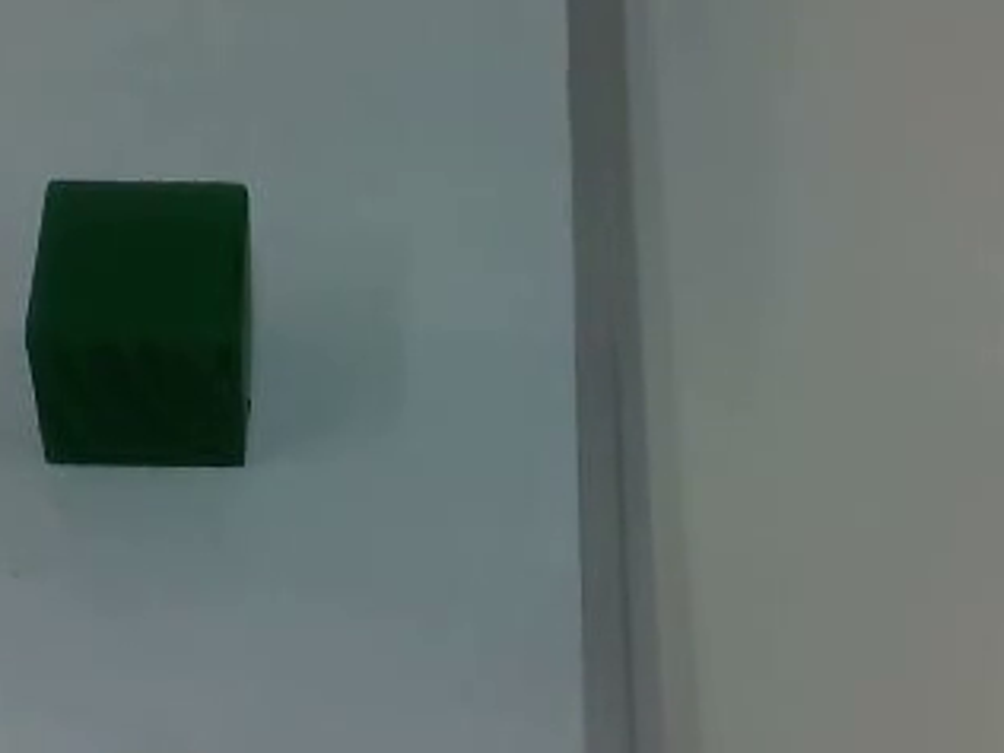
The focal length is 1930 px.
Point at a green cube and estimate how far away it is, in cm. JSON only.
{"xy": [144, 262], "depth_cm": 44.6}
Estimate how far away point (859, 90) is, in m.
0.555
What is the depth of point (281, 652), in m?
0.438
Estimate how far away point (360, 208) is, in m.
0.528
